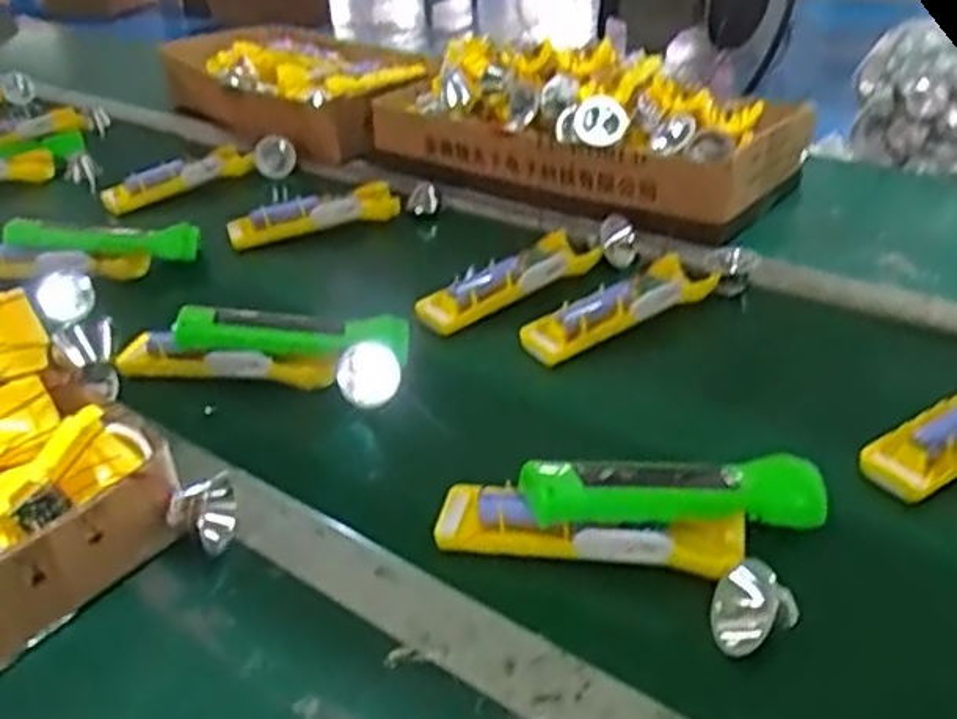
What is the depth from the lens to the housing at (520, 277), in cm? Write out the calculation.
Opposite edges: (422, 324), (595, 245)
True size parallel to the image plane ≈ 15.6 cm
Size in the image = √((595 - 422)² + (324 - 245)²) = 190 px
Focal length ≈ 900 px
Distance from the camera = focal length × true size / size in the image = 900 × 15.6 / 190 = 73.9 cm
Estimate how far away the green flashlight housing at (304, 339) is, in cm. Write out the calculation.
Opposite edges: (172, 324), (409, 342)
True size parallel to the image plane ≈ 17.2 cm
Size in the image = √((409 - 172)² + (342 - 324)²) = 238 px
Distance from the camera = focal length × true size / size in the image = 900 × 17.2 / 238 = 65.0 cm
